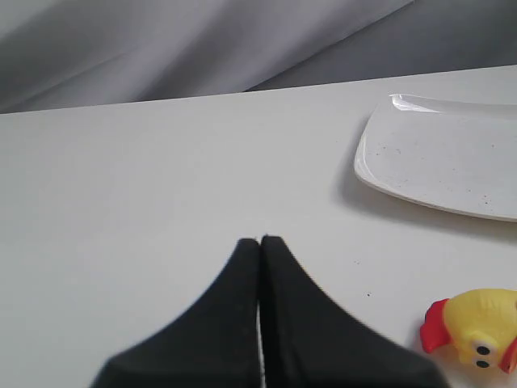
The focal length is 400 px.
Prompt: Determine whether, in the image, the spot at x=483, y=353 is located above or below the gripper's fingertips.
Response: below

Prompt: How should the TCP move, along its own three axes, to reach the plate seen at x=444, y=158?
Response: 205 mm to the right, then 65 mm down, then 321 mm forward

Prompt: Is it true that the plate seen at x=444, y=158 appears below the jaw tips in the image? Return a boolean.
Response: false

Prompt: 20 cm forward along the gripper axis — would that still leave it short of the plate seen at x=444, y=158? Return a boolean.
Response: true

